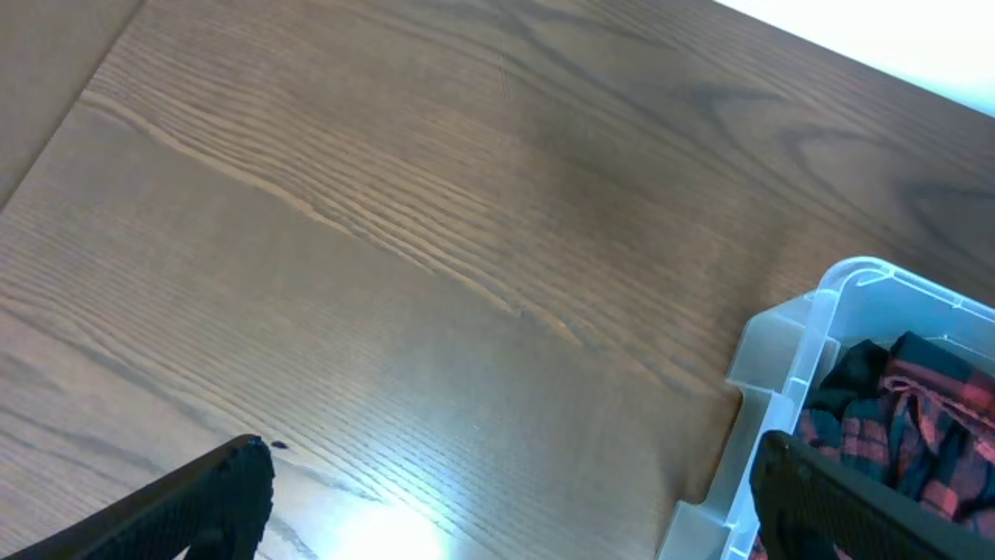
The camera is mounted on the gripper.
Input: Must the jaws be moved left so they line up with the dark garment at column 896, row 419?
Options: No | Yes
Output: No
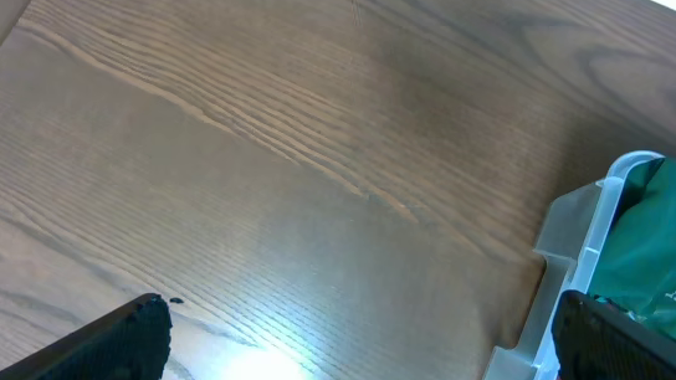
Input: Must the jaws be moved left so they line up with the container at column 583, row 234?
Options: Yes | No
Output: No
